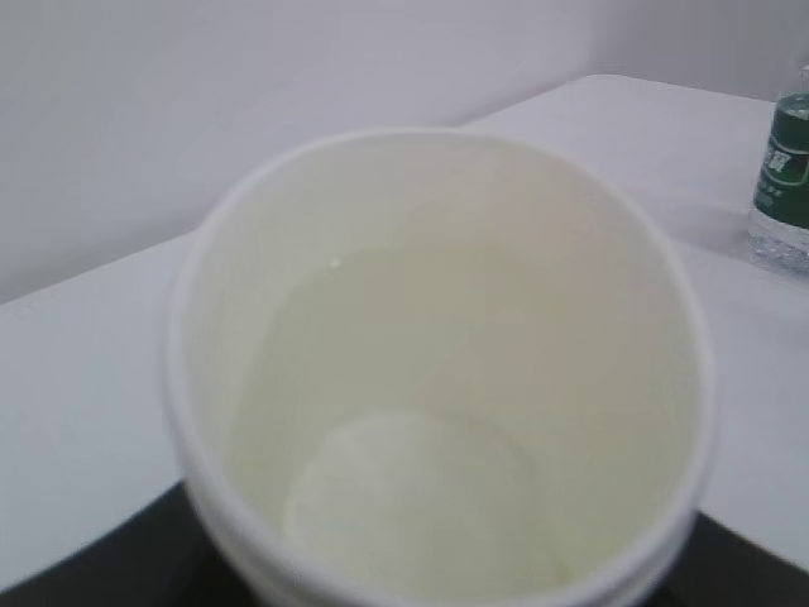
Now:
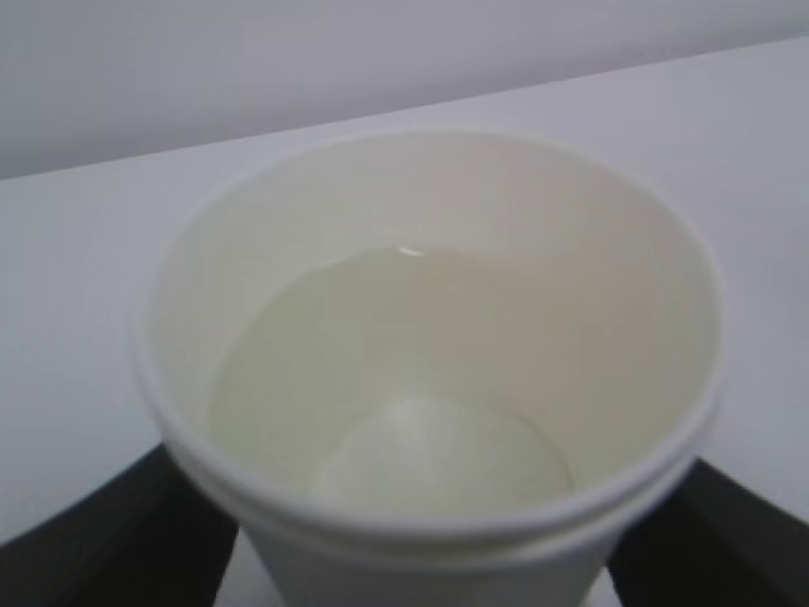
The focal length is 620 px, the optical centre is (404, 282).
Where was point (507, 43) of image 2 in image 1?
[42, 239]
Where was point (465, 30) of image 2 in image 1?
out of view
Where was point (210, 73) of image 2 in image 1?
out of view
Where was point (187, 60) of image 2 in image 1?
out of view
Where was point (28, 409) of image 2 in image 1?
out of view
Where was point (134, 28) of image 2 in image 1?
out of view
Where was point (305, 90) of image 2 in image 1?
out of view
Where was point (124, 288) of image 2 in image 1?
out of view
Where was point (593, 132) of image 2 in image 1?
[124, 330]
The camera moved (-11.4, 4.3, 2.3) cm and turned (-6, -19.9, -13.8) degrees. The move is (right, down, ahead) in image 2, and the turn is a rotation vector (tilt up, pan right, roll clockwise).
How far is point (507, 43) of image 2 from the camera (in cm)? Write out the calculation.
Match in image 1: (42, 239)
Lens distortion: small
Without the rotation = (42, 239) rotated by (6, 19.9, 13.8) degrees = (310, 130)
Disparity in x = 310 - 507 = -197 px
Pixels from centre = 310 - 404 = -94 px
Depth = (focal length * move right - pixels from centre * move ahead) / disparity = (620 * (-11.4) - (-94) * 2.3) / (-197) = (-7068 - (-216.2)) / (-197) = -6851.8 / (-197) = 34.8 cm
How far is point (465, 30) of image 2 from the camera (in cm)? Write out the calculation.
Match in image 1: out of view, so can't triangulate
Estimated depth ~ 34.0 cm
